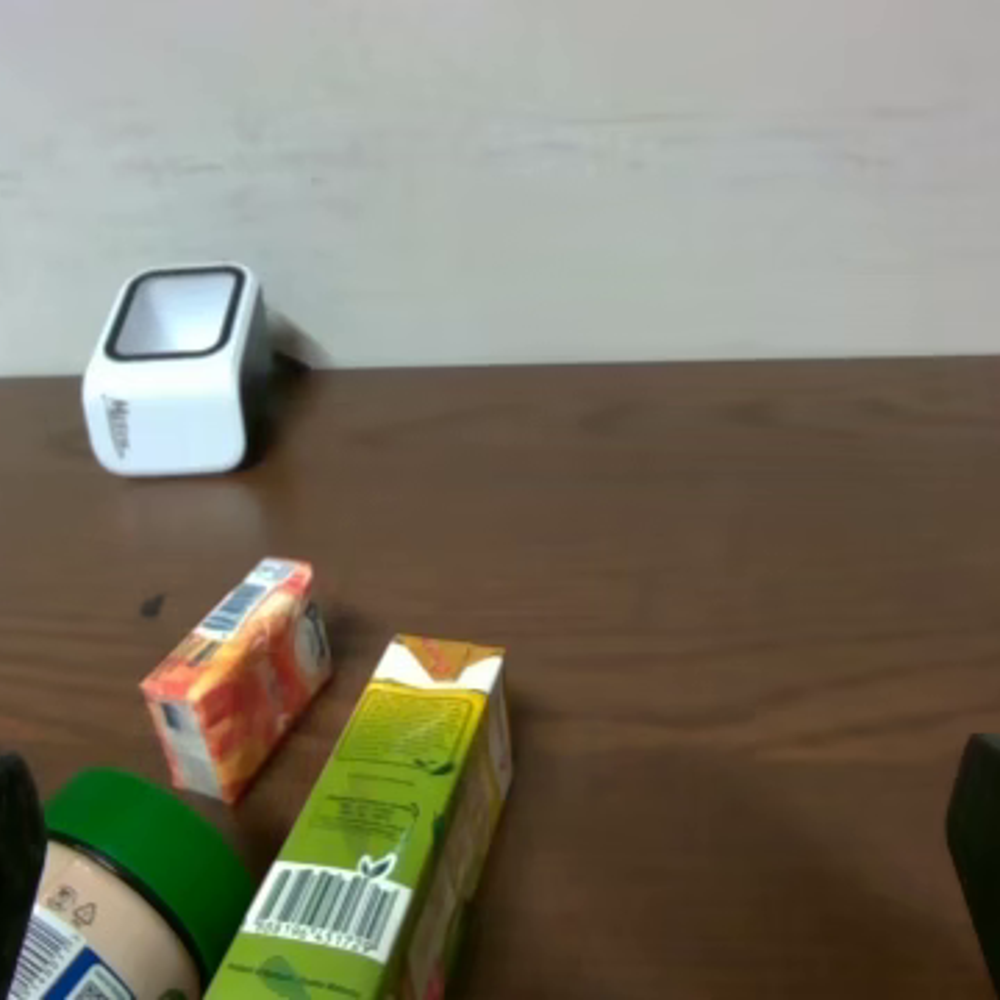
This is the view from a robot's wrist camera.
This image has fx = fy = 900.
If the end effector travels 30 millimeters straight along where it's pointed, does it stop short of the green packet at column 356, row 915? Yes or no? Yes.
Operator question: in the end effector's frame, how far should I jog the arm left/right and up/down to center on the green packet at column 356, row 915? 2.8 centimeters left; 9.9 centimeters down.
